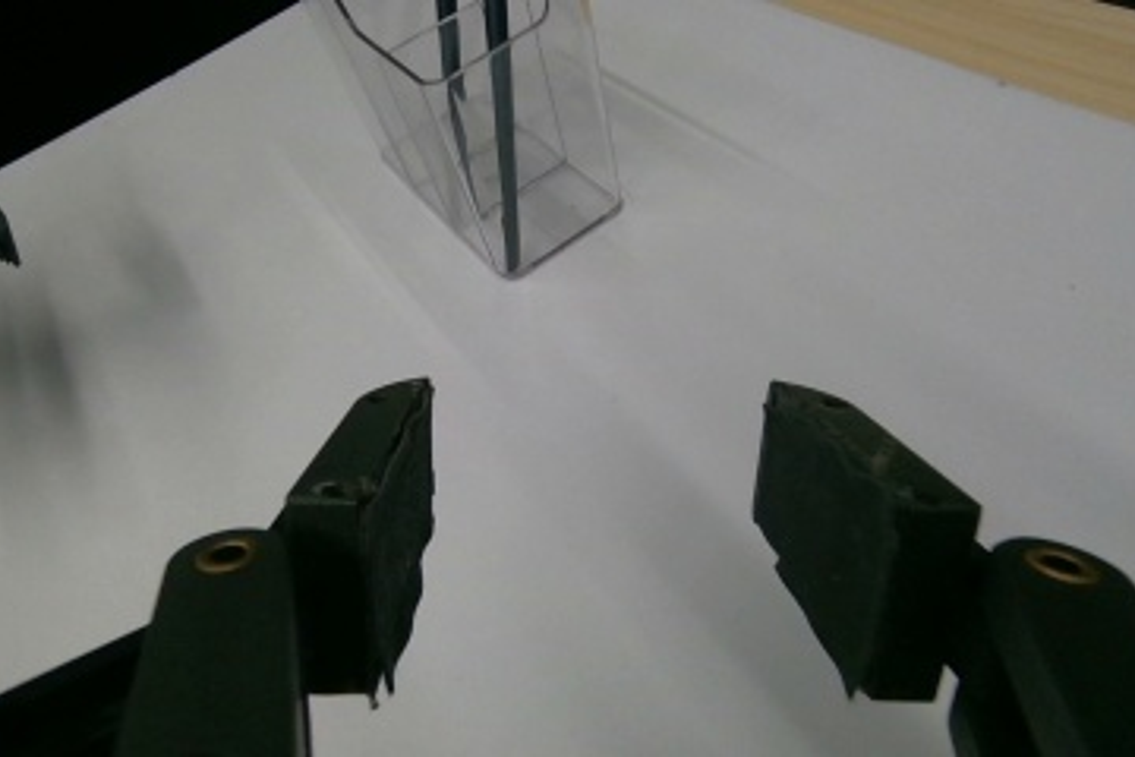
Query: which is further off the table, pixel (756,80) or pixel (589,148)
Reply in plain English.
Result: The one that's higher is pixel (589,148).
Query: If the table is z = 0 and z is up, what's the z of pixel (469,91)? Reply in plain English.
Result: Relative to the table, the height of pixel (469,91) is 8.1cm.
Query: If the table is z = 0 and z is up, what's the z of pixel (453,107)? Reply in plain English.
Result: Relative to the table, the height of pixel (453,107) is 7.9cm.
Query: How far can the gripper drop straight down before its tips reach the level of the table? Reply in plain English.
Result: The fingertips are 9.7cm off the table.
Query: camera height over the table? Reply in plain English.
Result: The lens's height over the table is 19.1cm.
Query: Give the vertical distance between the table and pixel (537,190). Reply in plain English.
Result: Measured up from the table, pixel (537,190) is at 3.3cm.
